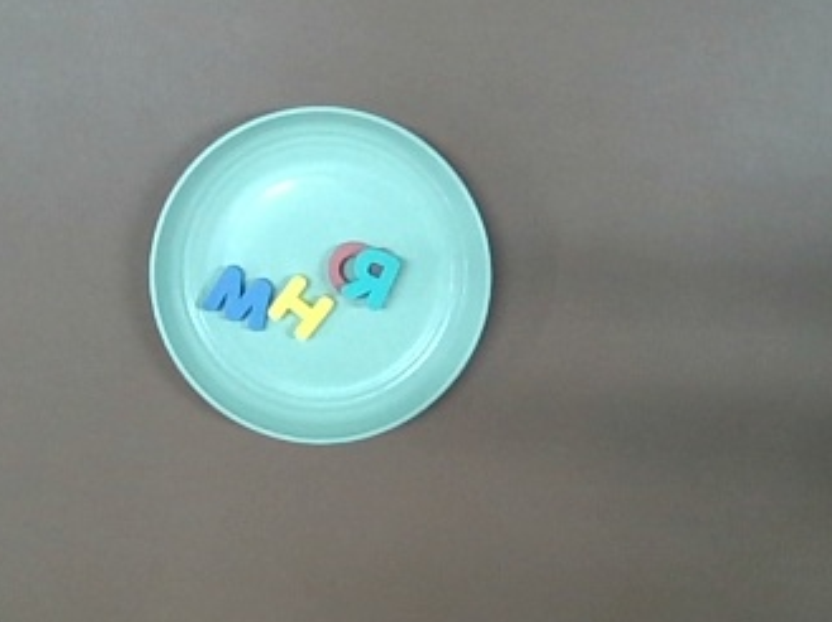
To pick up the mint green plate seen at column 299, row 183, how wide is it across? Tell me briefly. roughly 19.9 centimeters
